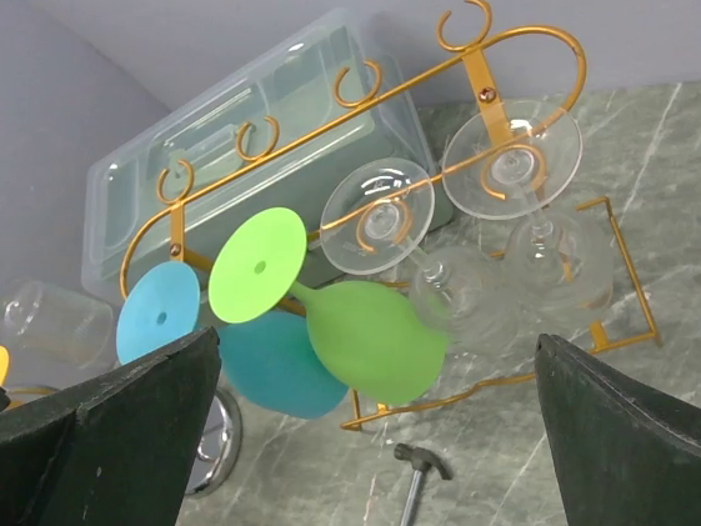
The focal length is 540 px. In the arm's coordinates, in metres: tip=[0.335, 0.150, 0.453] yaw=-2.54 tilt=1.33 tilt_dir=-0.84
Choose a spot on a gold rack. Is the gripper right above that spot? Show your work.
Gold rack: pixel (467, 51)
Where the gripper would land: (609, 465)
Offset right in the picture ≈ 0.000 m
Offset up in the picture ≈ 0.205 m
Picture right, in the arm's axes = (cos(yaw), sin(yaw)) = (cos(-2.54), sin(-2.54)) = (-0.824, -0.566)
Picture up, in the arm's axes = (-sin(yaw), cos(yaw)) = (0.566, -0.824)
Move = offset right × picture right + offset up × picture up = 0.000 × (-0.824, -0.566) + 0.205 × (0.566, -0.824) = (0.116, -0.169) m
New position = tip + move = (0.335, 0.150) + (0.116, -0.169) = (0.451, -0.019) m
Length of the move = √(0.116² + (-0.169)²) = 0.205 m
Lined up (within 0.02 m)? 0.205 ≥ 0.02, so no
